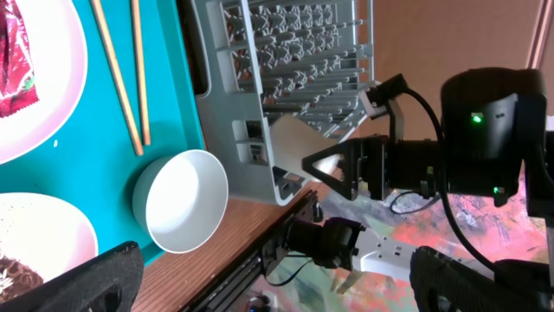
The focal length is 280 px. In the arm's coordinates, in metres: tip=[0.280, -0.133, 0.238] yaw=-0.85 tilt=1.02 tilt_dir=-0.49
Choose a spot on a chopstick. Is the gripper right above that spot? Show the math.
Chopstick: pixel (105, 35)
Where the gripper would land: (25, 169)
Gap right in the image ≈ 0.068 m
Gap up in the image ≈ 0.120 m
Image right, in the arm's axes = (cos(yaw), sin(yaw)) = (cos(-0.85), sin(-0.85)) = (0.660, -0.751)
Image up, in the arm's axes = (-sin(yaw), cos(yaw)) = (0.751, 0.660)
Move = gap right × image right + gap up × image up = 0.068 × (0.660, -0.751) + 0.120 × (0.751, 0.660) = (0.135, 0.028) m
Target = tip + move = (0.280, -0.133) + (0.135, 0.028) = (0.415, -0.105) m
Length of the move = √(0.135² + 0.028²) = 0.138 m
Lined up (within 0.02 m)? 0.138 ≥ 0.02, so no
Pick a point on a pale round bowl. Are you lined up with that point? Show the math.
Pale round bowl: pixel (48, 239)
Where the gripper would land: (25, 169)
Gap right in the image ≈ 0.006 m
Gap up in the image ≈ -0.061 m
Image right, in the arm's axes = (cos(yaw), sin(yaw)) = (cos(-0.85), sin(-0.85)) = (0.660, -0.751)
Image up, in the arm's axes = (-sin(yaw), cos(yaw)) = (0.751, 0.660)
Move = gap right × image right + gap up × image up = 0.006 × (0.660, -0.751) + (-0.061) × (0.751, 0.660) = (-0.042, -0.045) m
Target = tip + move = (0.280, -0.133) + (-0.042, -0.045) = (0.238, -0.178) m
Length of the move = √((-0.042)² + (-0.045)²) = 0.062 m
Lined up (within 0.02 m)? 0.062 ≥ 0.02, so no
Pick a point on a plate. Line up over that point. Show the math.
Plate: pixel (50, 17)
Where the gripper would land: (25, 169)
Gap right in the image ≈ 0.025 m
Gap up in the image ≈ 0.122 m
Image right, in the arm's axes = (cos(yaw), sin(yaw)) = (cos(-0.85), sin(-0.85)) = (0.660, -0.751)
Image up, in the arm's axes = (-sin(yaw), cos(yaw)) = (0.751, 0.660)
Move = gap right × image right + gap up × image up = 0.025 × (0.660, -0.751) + 0.122 × (0.751, 0.660) = (0.108, 0.062) m
Target = tip + move = (0.280, -0.133) + (0.108, 0.062) = (0.388, -0.071) m
Length of the move = √(0.108² + 0.062²) = 0.125 m
Lined up to begin with (within 0.02 m)? 0.125 ≥ 0.02, so no
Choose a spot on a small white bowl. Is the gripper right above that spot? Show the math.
Small white bowl: pixel (182, 187)
Where the gripper would land: (25, 169)
Gap right in the image ≈ 0.154 m
Gap up in the image ≈ -0.049 m
Image right, in the arm's axes = (cos(yaw), sin(yaw)) = (cos(-0.85), sin(-0.85)) = (0.660, -0.751)
Image up, in the arm's axes = (-sin(yaw), cos(yaw)) = (0.751, 0.660)
Move = gap right × image right + gap up × image up = 0.154 × (0.660, -0.751) + (-0.049) × (0.751, 0.660) = (0.065, -0.148) m
Target = tip + move = (0.280, -0.133) + (0.065, -0.148) = (0.345, -0.281) m
Length of the move = √(0.065² + (-0.148)²) = 0.162 m
Lined up (within 0.02 m)? 0.162 ≥ 0.02, so no
